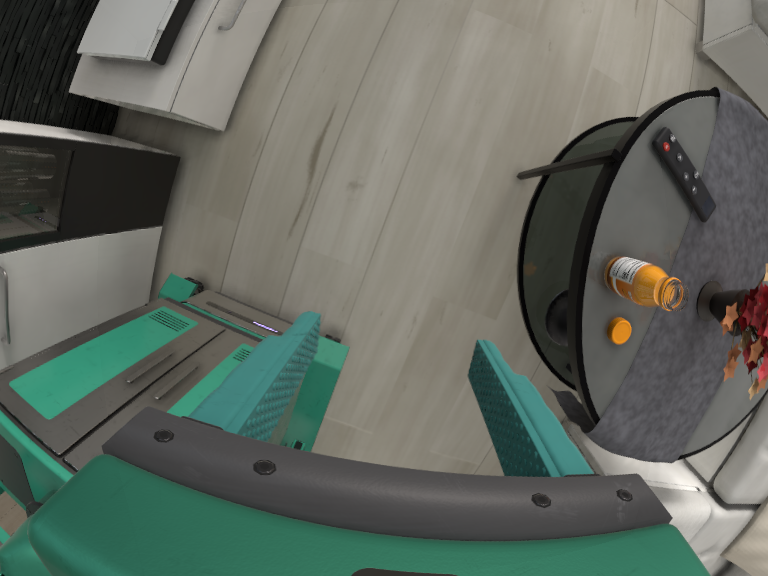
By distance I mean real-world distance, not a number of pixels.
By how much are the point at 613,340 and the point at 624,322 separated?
0.107 ft

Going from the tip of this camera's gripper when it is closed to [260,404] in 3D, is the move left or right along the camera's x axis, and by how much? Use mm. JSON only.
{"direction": "left", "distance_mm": 47}

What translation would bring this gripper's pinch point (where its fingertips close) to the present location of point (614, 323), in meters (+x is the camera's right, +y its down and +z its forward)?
(0.346, 0.021, 0.275)

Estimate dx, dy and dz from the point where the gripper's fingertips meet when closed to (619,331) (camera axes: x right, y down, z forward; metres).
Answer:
(0.355, 0.034, 0.272)

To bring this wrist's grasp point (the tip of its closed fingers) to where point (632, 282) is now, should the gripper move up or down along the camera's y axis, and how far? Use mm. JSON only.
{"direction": "up", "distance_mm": 40}

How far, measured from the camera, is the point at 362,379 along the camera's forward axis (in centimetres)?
104.0

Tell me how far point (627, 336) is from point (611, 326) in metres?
0.04

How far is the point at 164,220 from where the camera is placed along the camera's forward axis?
96.4 centimetres

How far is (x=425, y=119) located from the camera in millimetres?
874

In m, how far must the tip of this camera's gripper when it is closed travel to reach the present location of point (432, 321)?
0.80

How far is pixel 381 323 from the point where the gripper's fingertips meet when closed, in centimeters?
79.7

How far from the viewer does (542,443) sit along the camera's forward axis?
0.10m

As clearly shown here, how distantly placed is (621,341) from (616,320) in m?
0.04

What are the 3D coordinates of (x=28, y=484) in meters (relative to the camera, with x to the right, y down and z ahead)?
(-0.461, 0.255, 0.260)

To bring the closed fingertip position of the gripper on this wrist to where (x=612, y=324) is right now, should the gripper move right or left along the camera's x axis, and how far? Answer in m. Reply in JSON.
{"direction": "right", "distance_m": 0.344}

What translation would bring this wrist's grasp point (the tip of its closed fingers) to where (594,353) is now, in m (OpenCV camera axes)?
(0.324, 0.070, 0.298)

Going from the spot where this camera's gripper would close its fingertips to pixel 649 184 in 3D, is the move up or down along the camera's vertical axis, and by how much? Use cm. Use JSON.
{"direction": "up", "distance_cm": 19.2}

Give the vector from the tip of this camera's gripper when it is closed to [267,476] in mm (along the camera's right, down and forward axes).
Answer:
(-30, 4, -143)

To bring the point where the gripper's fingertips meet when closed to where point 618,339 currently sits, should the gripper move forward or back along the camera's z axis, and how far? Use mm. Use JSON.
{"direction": "forward", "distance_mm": 275}

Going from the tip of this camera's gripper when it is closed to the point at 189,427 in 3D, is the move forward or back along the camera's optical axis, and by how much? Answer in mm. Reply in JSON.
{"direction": "back", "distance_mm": 135}
